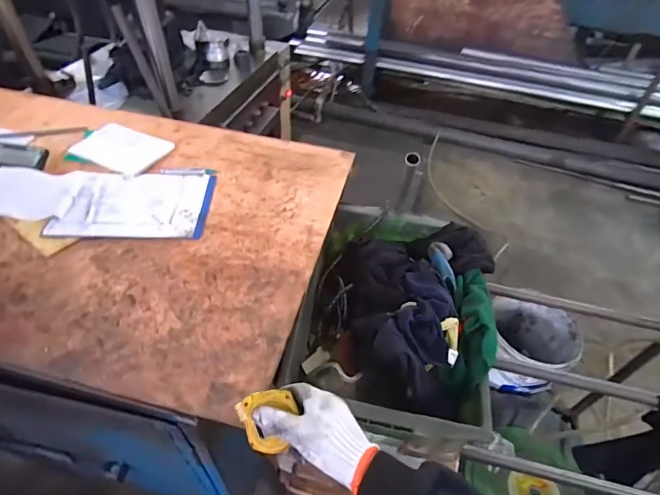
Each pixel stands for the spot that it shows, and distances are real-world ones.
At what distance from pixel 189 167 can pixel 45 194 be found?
32.3cm

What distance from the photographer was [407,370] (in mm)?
713

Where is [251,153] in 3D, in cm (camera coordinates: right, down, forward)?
(-21.4, -25.6, 111.7)

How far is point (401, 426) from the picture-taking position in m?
0.664

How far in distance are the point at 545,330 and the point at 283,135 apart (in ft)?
5.727

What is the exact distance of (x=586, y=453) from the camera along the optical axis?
3.638 ft

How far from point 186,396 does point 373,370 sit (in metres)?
0.380

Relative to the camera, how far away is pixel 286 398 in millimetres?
518

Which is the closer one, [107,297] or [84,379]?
[84,379]

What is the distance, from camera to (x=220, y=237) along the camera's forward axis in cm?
88.1

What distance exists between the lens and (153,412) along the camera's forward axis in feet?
2.129

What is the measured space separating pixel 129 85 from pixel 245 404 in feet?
5.688

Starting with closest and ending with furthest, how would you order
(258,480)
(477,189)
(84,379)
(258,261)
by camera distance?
(84,379)
(258,261)
(258,480)
(477,189)

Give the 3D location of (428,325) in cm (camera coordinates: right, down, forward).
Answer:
(18.4, 14.6, 77.0)

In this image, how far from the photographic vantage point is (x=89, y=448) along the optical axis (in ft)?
3.330

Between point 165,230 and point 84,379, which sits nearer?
point 84,379

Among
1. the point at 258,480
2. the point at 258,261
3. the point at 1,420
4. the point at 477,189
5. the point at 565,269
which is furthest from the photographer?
the point at 477,189

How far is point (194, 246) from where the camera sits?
33.92 inches

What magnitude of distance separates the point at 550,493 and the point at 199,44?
2256mm

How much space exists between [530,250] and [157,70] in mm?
2006

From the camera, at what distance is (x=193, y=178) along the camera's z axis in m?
1.020

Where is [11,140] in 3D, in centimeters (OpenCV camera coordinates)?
(-86.0, -29.1, 110.9)

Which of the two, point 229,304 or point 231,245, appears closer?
point 229,304
